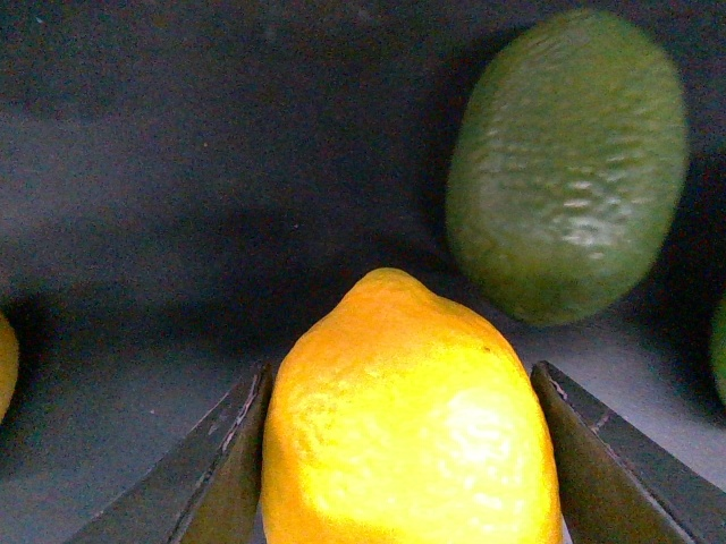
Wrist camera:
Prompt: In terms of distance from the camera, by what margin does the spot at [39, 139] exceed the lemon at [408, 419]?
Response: With the lemon at [408, 419] set to zero depth, the spot at [39, 139] sits at 82 mm.

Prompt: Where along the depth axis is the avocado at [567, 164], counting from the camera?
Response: The image puts the avocado at [567, 164] at a depth of 103 mm.

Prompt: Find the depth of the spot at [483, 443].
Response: From the look of it, the spot at [483, 443] is 76 mm from the camera.

